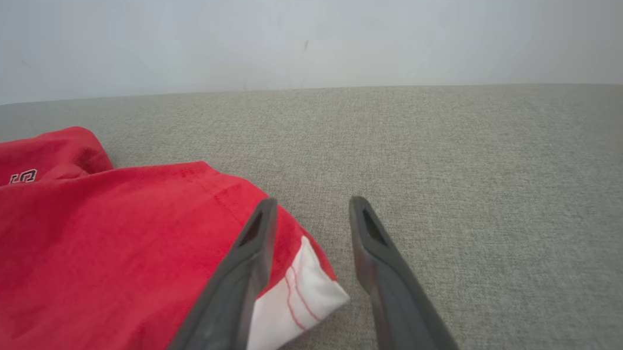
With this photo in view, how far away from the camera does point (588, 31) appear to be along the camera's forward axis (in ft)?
1.12

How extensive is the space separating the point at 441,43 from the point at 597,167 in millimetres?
280

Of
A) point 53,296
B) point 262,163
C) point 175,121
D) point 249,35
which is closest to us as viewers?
point 53,296

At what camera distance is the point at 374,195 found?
175 mm

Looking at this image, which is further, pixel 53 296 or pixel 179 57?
pixel 179 57

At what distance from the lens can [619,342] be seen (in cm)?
10.6

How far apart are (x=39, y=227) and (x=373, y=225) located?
0.574 ft

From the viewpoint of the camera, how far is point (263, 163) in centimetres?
20.9

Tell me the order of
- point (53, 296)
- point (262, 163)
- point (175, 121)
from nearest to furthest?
point (53, 296), point (262, 163), point (175, 121)

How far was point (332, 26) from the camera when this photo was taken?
402 mm

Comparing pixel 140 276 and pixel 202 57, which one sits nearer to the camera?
pixel 140 276

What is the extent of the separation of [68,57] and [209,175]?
53.2 centimetres

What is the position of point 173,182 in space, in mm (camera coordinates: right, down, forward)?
(-85, 4, 180)

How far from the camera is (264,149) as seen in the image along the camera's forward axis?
0.731 ft

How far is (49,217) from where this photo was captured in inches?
6.09

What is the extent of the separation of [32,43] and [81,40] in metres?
0.11

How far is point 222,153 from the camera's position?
22.3 cm

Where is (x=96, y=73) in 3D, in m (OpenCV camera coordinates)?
(-0.389, -0.183, 0.525)

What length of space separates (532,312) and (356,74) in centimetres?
38.9

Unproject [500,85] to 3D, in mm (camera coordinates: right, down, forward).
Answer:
(181, -86, 267)

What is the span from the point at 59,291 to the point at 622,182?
317mm

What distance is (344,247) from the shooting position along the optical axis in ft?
0.49

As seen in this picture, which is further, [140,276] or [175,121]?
[175,121]
